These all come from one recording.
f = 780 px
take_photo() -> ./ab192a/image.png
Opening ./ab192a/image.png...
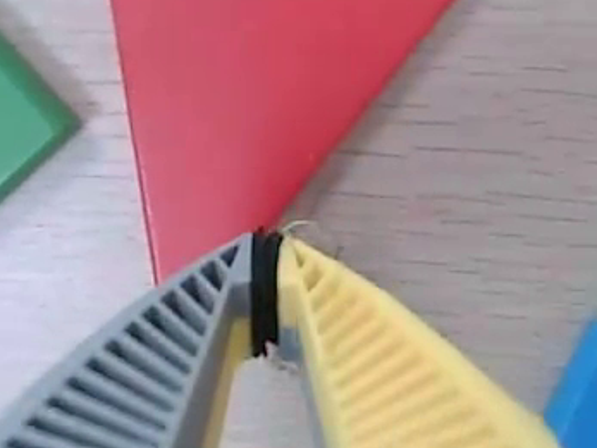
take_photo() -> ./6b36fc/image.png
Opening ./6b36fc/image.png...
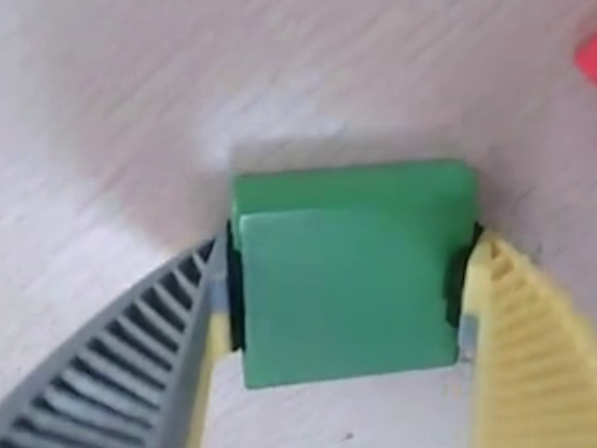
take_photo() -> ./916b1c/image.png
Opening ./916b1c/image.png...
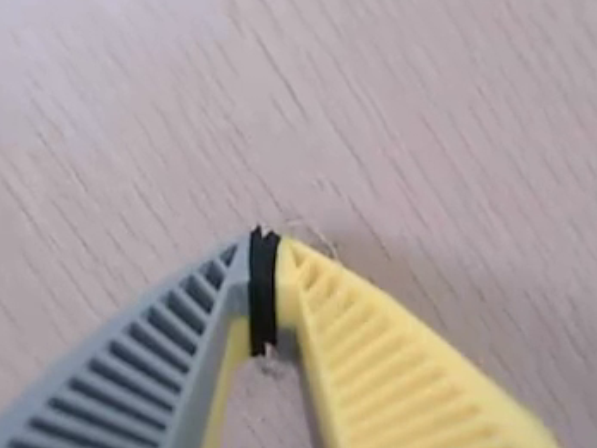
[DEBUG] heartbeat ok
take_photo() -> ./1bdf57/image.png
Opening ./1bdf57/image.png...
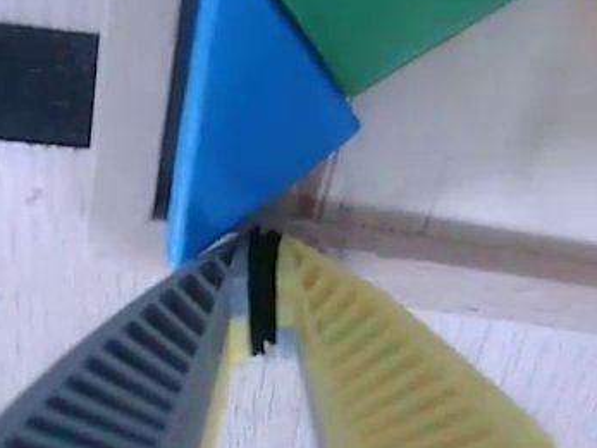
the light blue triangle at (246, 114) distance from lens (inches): 4.1
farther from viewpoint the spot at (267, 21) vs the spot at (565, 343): spot at (565, 343)
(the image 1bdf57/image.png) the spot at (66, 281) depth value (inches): 5.1
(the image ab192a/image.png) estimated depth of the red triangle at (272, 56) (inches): 5.1
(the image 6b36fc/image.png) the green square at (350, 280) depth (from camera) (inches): 5.2
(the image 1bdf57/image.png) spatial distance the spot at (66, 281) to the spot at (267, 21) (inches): 2.3
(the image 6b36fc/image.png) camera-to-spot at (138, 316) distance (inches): 4.2
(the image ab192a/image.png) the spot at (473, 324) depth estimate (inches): 5.7
